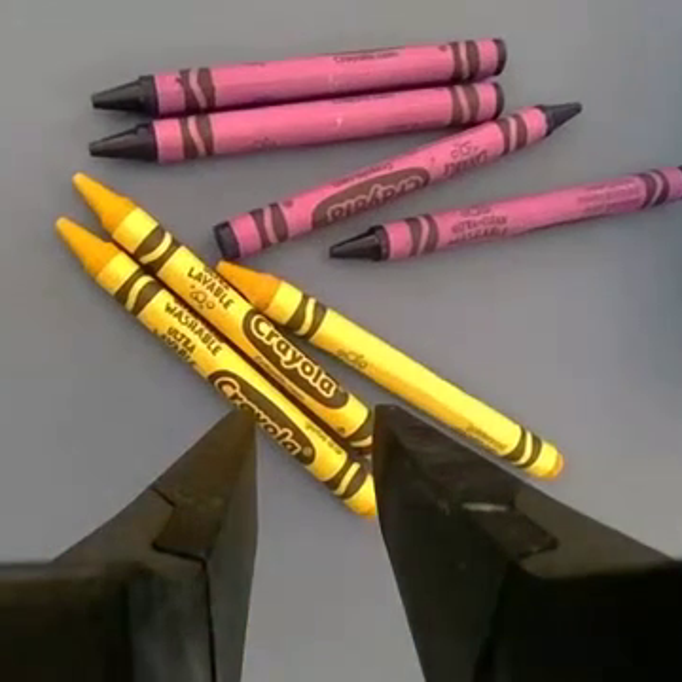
Which sideways direction, as seen in the image, moves the gripper toward the pink crayon at <466, 150>?
=> right
If the pink crayon at <466, 150> stays put, which way does the yellow crayon at <288, 305> go to reach it, right or left?
=> right
With the pink crayon at <466, 150> as the fixed target, is the yellow crayon at <288, 305> moved down or up in the image?
=> up
